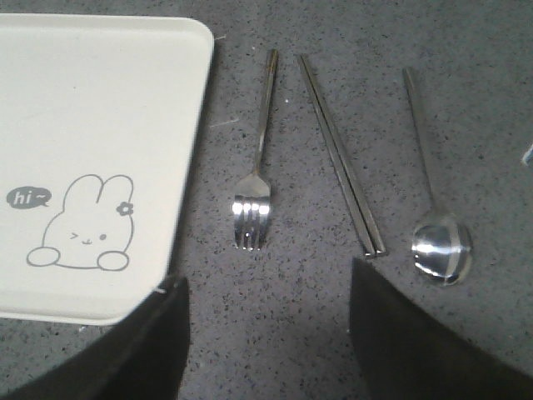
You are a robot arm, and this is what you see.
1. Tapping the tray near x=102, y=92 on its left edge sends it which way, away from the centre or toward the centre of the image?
Toward the centre.
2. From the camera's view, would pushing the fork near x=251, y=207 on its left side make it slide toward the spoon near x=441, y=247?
Yes.
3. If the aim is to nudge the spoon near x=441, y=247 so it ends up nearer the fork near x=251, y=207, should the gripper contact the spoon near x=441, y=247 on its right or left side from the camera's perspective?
Right.
